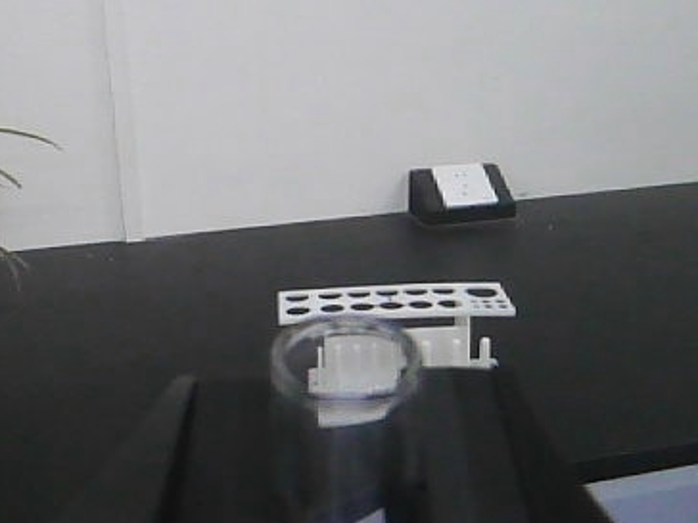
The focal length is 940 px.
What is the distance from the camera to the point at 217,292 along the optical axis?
1.173 metres

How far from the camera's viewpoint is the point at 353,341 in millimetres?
108

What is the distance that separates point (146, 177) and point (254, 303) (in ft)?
1.080

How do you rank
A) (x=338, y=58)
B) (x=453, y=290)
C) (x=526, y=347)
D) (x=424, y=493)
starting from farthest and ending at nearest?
(x=338, y=58), (x=526, y=347), (x=453, y=290), (x=424, y=493)

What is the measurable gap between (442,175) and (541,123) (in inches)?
7.51

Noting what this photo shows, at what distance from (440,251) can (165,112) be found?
434 millimetres

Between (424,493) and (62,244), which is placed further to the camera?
(62,244)

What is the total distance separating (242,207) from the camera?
1.413m

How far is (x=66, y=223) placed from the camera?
1344mm

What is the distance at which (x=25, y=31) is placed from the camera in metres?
1.242

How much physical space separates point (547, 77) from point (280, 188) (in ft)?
1.499

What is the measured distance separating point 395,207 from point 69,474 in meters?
0.798

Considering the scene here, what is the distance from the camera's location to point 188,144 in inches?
53.38

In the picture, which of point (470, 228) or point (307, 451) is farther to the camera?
point (470, 228)

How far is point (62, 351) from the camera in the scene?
1.021 meters

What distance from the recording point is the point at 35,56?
1257 millimetres

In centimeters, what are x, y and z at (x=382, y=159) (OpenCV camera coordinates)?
(5.2, -15.7, 145.0)

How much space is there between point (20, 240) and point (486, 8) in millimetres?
761

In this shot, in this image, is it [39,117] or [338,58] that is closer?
[39,117]

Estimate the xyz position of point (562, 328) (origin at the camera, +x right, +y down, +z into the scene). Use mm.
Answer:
(237, 74, 1059)

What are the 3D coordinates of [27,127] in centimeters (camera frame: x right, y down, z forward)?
(-43.7, -18.3, 128.1)

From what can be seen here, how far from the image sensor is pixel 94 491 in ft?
0.300

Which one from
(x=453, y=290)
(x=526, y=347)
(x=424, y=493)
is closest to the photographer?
(x=424, y=493)
